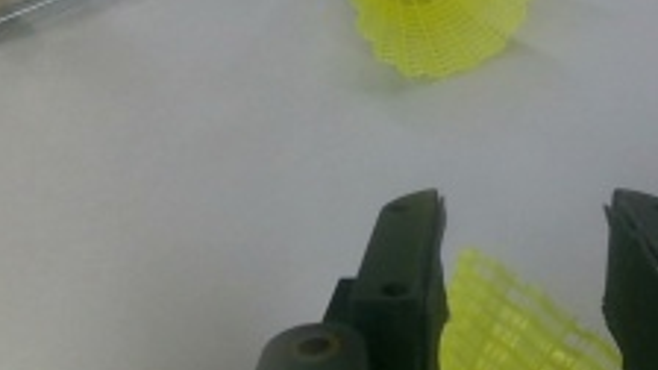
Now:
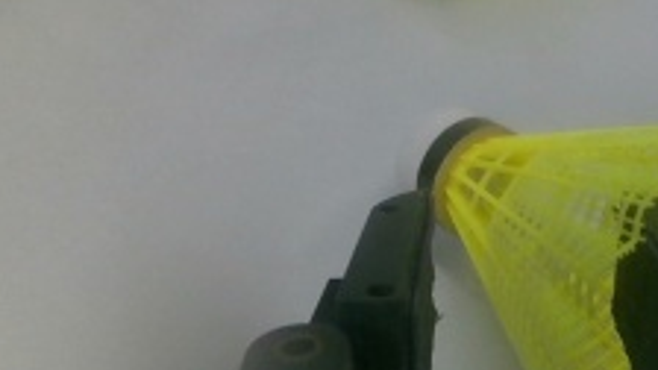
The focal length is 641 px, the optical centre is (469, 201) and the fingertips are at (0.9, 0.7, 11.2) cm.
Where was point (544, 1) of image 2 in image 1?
[487, 91]
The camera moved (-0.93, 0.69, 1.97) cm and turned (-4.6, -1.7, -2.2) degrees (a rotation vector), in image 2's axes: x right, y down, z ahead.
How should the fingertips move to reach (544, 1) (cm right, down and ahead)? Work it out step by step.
Same point in image 1: (487, 91)
Lens distortion: small
With the camera's turn undone = (487, 91) rotated by (4.6, 1.7, 2.2) degrees = (512, 38)
Parallax in y = 38 - 1 = 37 px
Pixels from centre = 38 - 201 = -163 px
Depth = (focal length * move down - pixels from centre * move ahead) / parallax = (641 * 0.69 - (-163) * 1.97) / 37 = (442.29 - (-321.11)) / 37 = 763.4 / 37 = 20.6 cm
Right of the camera = (x - centre x) * depth / focal length = (544 - 469) * 20.6 / 641 = 2.4 cm
Down from the camera = (y - centre y) * depth / focal length = (1 - 201) * 20.6 / 641 = -6.4 cm
From the fingertips = (right, down, depth) - fingertips = (2.4, -6.4, 20.6) - (0.9, 0.7, 11.2) = (1.5, -7.1, 9.4) cm
Between the fingers? no
